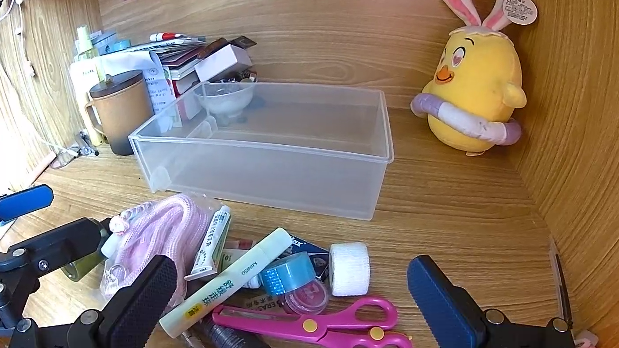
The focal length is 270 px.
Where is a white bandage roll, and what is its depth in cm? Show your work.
Position in the image: (350, 269)
Edges: (329, 270), (370, 268)
Size in the image = √((370 - 329)² + (270 - 268)²) = 41 px
Actual size ≈ 2.7 cm
Distance = focal length × actual size / size in the image = 270 × 2.7 / 41 = 17.8 cm
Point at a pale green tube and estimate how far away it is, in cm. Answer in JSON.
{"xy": [230, 282], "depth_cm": 16.2}
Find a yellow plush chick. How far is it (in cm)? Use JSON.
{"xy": [473, 96], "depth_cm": 26.0}
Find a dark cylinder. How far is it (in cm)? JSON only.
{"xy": [237, 346], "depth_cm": 13.9}
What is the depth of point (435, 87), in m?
0.32
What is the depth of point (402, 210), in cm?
25.9
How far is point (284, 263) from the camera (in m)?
0.17
